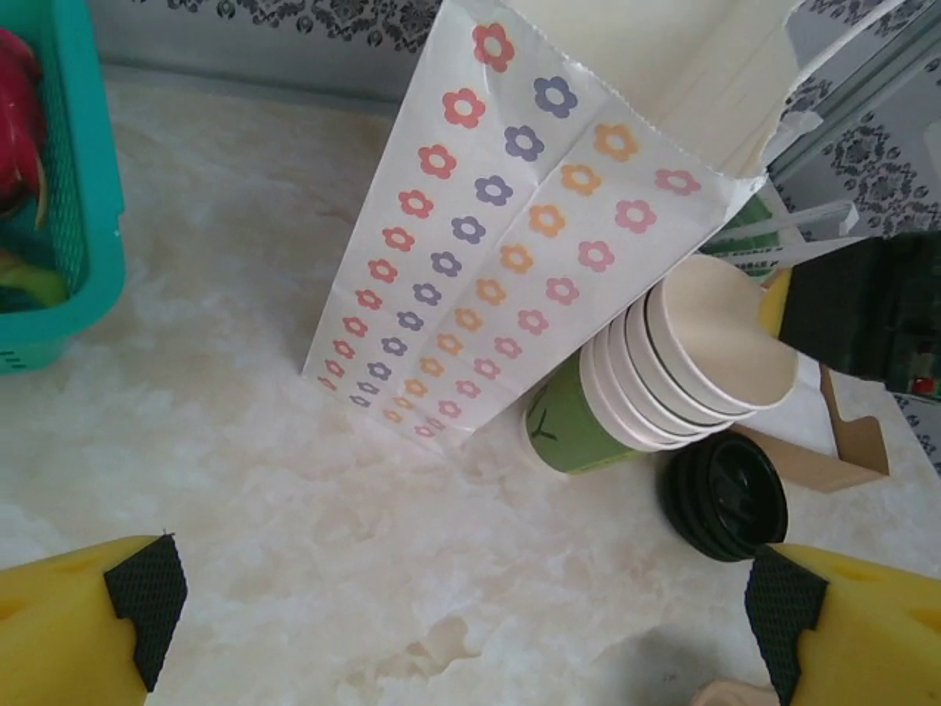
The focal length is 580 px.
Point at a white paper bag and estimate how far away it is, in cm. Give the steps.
Pixel: (534, 197)
Edge pixels: (392, 134), (688, 252)
Size in the image = √((688 - 392)² + (252 - 134)²) = 319 px
Physical size ≈ 11.1 cm
Distance from the camera = focal length · physical size / size in the image = 580 · 11.1 / 319 = 20.2 cm
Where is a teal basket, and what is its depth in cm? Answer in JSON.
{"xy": [80, 236], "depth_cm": 26.9}
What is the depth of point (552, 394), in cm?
36.5
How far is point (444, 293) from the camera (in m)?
0.265
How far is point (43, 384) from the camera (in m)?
0.315
